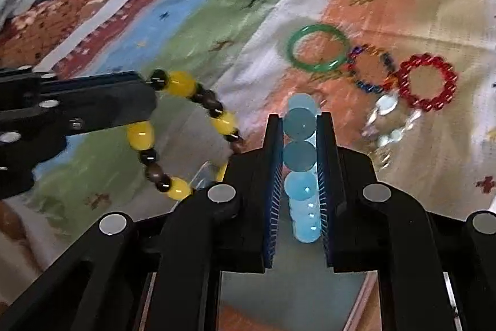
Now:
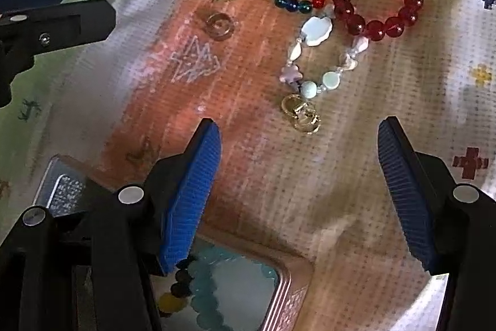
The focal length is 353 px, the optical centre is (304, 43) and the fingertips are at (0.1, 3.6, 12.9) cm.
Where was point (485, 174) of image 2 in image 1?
out of view
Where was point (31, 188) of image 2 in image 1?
[135, 202]
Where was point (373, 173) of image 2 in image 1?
[424, 193]
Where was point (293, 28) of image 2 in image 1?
[369, 103]
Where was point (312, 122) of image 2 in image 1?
[384, 160]
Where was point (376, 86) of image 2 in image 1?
[425, 140]
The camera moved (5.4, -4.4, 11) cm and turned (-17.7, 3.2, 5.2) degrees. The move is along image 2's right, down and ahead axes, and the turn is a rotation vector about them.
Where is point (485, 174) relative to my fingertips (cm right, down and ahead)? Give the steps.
In image 1: out of view, so can't triangulate
Estimated depth ~ 16.5 cm
Right of the camera ~ 9.9 cm
Down from the camera ~ 7.2 cm
Offset = (right, down, depth) - fingertips = (9.9, 7.2, 16.5) - (0.1, 3.6, 12.9) = (9.8, 3.6, 3.6) cm
Is that point where the fingertips would close? no
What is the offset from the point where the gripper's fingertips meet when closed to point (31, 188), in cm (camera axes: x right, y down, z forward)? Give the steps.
In image 1: (135, 202)
Lens distortion: too large to triangulate
Estimated depth ~ 20.2 cm
Right of the camera ~ -22.1 cm
Down from the camera ~ 11.7 cm
Offset = (right, down, depth) - fingertips = (-22.1, 11.7, 20.2) - (0.1, 3.6, 12.9) = (-22.2, 8.1, 7.3) cm
Is that point where the fingertips would close? no
